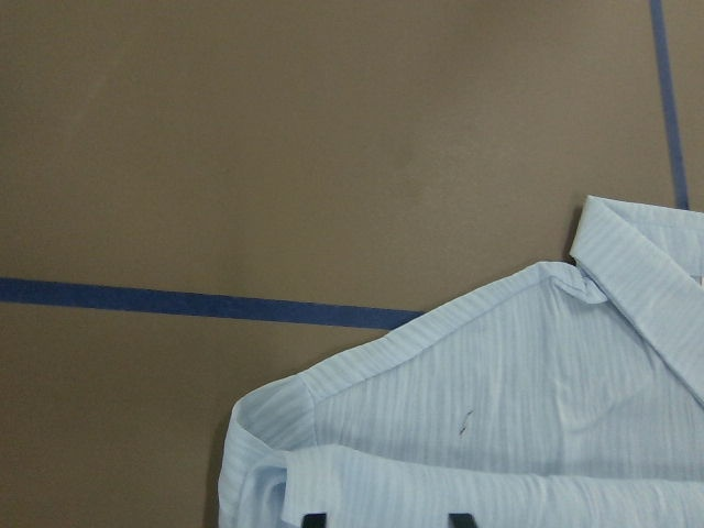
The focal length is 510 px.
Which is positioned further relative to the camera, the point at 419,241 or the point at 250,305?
the point at 419,241

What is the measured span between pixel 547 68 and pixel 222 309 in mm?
234

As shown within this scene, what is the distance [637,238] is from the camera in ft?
0.923

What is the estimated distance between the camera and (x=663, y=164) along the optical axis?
30.8cm

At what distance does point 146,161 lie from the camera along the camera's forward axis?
0.234 meters

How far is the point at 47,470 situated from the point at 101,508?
0.025 metres

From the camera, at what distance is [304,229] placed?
0.244m

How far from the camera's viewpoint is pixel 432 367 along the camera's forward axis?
24.0cm

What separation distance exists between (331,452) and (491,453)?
8.3 cm

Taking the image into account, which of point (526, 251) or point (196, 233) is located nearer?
point (196, 233)

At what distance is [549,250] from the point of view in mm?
273

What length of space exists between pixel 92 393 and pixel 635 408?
10.02 inches

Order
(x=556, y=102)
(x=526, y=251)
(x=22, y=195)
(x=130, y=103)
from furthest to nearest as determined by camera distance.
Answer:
(x=556, y=102) → (x=526, y=251) → (x=130, y=103) → (x=22, y=195)

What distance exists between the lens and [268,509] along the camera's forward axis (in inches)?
7.63

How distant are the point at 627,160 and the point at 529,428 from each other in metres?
0.171

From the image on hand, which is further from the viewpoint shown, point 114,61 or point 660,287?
point 660,287

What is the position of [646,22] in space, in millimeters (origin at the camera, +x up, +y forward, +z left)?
(161, 334, -193)

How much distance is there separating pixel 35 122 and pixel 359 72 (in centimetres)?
15.7

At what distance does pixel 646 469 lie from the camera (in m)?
0.253

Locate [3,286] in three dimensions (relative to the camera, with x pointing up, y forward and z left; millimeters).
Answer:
(-8, 208, 142)

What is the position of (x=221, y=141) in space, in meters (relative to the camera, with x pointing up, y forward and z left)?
(0.060, 0.246, 0.063)

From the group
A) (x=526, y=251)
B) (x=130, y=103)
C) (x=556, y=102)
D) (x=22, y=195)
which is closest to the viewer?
(x=22, y=195)

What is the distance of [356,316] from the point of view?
9.42 inches
